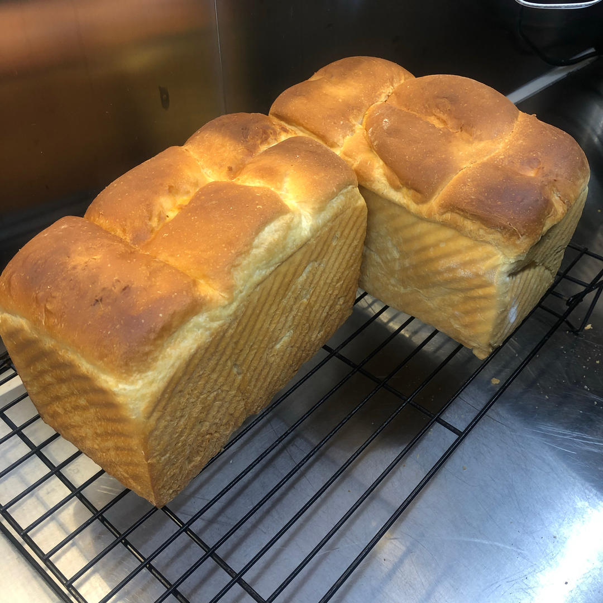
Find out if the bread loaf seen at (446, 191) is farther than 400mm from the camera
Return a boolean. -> True
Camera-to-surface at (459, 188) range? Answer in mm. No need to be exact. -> 497
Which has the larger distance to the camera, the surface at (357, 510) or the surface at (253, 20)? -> surface at (253, 20)
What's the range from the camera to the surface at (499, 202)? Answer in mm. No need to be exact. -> 487
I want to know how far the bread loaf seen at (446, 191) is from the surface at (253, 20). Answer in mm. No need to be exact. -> 220
